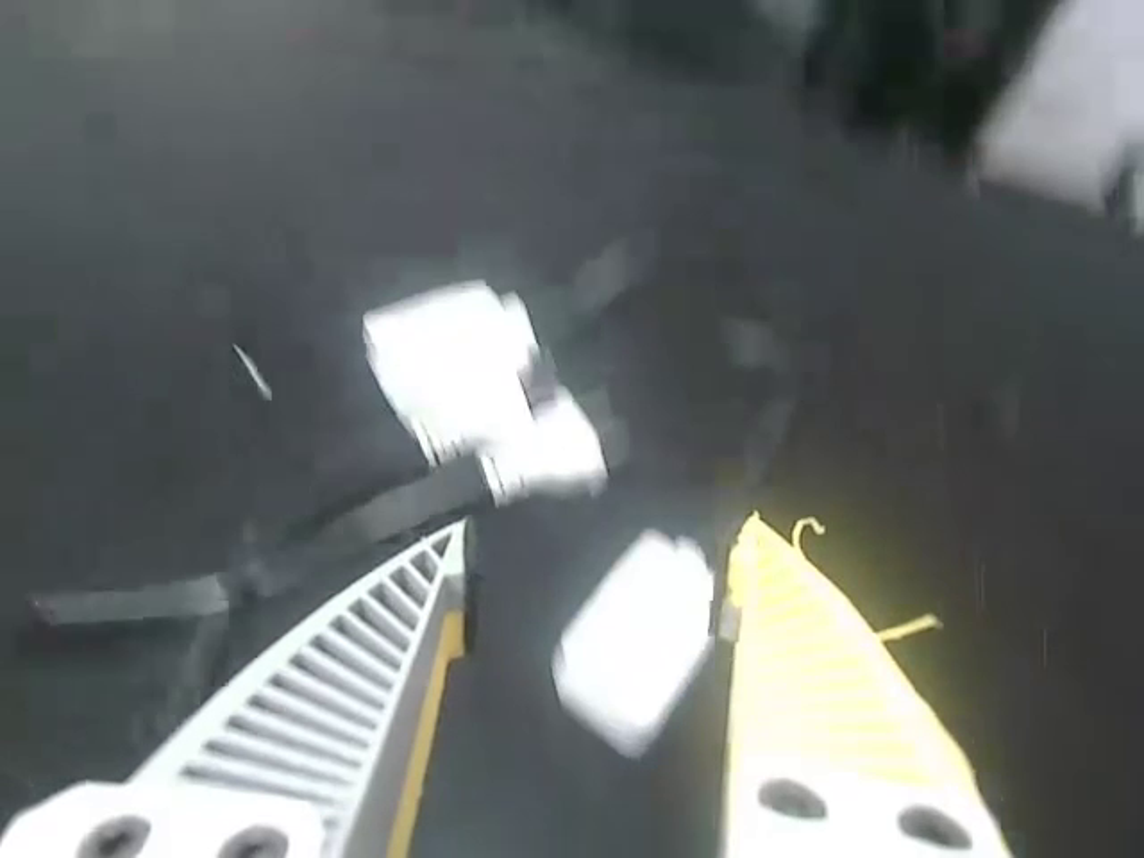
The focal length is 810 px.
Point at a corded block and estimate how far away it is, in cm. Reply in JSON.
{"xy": [635, 637], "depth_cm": 24.3}
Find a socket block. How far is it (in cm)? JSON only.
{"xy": [454, 363], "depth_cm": 29.4}
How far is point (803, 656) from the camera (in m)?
0.095
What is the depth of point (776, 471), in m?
0.292
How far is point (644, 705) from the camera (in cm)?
23.2
